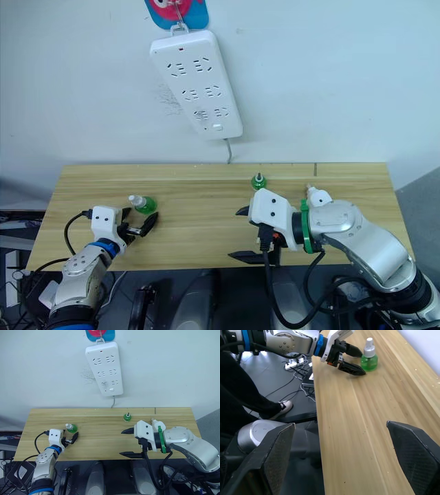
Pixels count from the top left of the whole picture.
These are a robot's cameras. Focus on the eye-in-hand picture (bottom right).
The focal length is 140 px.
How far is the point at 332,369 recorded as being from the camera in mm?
381

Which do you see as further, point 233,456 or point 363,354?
point 363,354

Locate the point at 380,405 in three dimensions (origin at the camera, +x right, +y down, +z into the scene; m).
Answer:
(0.106, -0.015, 0.283)

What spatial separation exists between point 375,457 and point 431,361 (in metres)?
0.26

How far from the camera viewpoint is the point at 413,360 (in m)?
0.33

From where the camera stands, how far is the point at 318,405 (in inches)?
12.55

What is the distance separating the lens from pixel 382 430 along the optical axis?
0.25 m

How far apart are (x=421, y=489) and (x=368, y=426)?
7.84 inches

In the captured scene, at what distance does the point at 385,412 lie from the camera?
27.1 centimetres

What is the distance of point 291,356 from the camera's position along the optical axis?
1.072 feet

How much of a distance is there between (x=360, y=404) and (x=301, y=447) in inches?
8.37

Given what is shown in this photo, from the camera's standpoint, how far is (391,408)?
0.901ft

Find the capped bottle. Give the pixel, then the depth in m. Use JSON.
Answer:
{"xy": [369, 358], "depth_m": 0.323}

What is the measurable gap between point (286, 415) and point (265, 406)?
0.634 ft

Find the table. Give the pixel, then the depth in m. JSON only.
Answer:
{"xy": [364, 433], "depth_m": 0.257}

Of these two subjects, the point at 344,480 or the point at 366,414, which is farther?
the point at 366,414

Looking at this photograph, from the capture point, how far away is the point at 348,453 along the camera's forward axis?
9.60 inches

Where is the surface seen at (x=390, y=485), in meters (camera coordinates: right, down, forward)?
(0.093, 0.112, 0.205)

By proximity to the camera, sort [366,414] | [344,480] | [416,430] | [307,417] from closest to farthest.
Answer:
1. [416,430]
2. [344,480]
3. [366,414]
4. [307,417]
